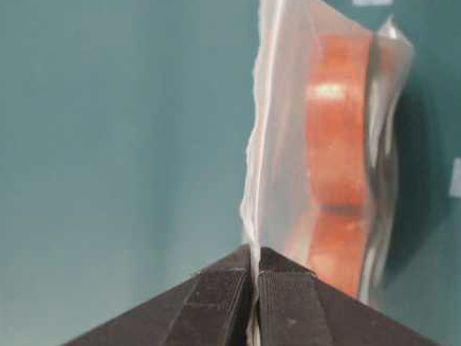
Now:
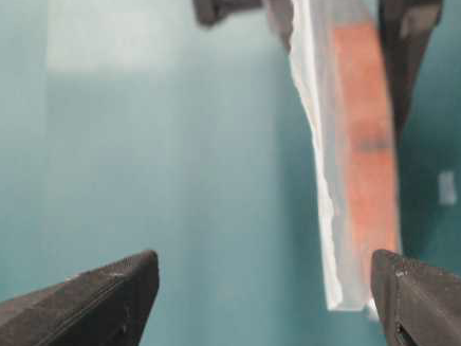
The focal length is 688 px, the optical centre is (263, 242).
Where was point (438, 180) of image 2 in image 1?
[450, 168]
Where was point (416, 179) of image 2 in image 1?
[423, 163]
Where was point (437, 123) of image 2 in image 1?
out of view
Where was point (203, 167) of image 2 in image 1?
[171, 109]
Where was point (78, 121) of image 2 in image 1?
[22, 25]
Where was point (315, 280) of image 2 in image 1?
hidden
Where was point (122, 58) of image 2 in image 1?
out of view
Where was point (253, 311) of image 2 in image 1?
hidden
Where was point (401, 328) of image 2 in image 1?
on the gripper
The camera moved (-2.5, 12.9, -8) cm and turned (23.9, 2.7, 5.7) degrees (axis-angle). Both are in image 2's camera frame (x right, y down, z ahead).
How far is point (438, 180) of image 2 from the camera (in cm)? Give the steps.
Match in image 1: (450, 168)
Lens distortion: small
Corrected for the turn = (450, 168) rotated by (-23.9, -2.7, -5.7) degrees = (428, 443)
Parallax in y = 443 - 180 = 263 px
Pixels from centre = 443 - 242 = 201 px
Depth = (focal length * move down - pixels from centre * move ahead) / parallax = (688 * 12.9 - 201 * (-8)) / 263 = (8875.2 - (-1608)) / 263 = 10483.2 / 263 = 39.9 cm
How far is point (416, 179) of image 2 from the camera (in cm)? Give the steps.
Match in image 1: (423, 163)
Lens distortion: small
Corrected for the turn = (423, 163) rotated by (-23.9, -2.7, -5.7) degrees = (400, 441)
Parallax in y = 441 - 179 = 262 px
Pixels from centre = 441 - 242 = 199 px
Depth = (focal length * move down - pixels from centre * move ahead) / parallax = (688 * 12.9 - 199 * (-8)) / 262 = (8875.2 - (-1592)) / 262 = 10467.2 / 262 = 40.0 cm
